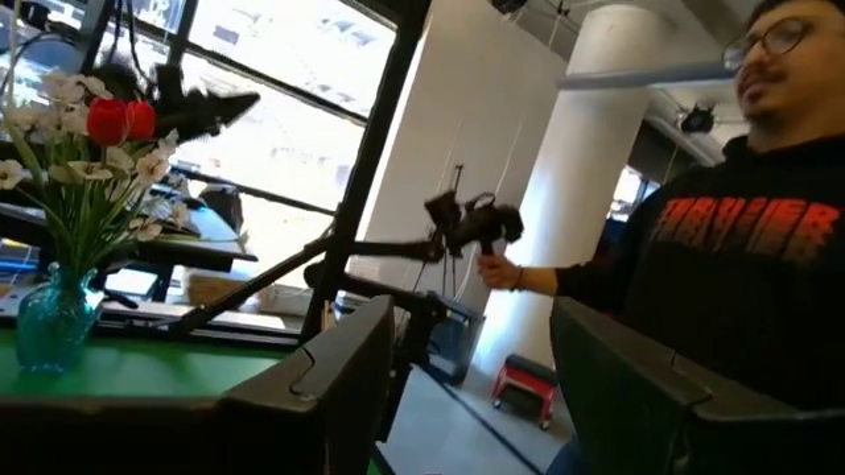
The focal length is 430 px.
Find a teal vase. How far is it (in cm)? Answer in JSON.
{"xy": [60, 309], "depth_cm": 50.5}
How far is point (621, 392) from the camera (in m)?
0.07
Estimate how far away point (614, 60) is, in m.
2.48
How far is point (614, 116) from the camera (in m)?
2.69
